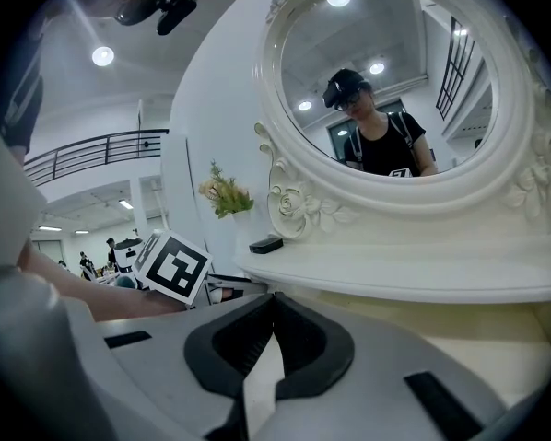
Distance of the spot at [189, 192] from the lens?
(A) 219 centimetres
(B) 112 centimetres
(B)

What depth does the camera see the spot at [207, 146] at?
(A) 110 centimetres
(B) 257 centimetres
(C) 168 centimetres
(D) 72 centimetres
(D)

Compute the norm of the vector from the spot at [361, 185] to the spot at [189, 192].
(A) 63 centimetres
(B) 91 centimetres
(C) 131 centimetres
(C)

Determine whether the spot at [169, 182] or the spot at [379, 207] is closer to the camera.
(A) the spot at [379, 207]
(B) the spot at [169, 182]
(A)

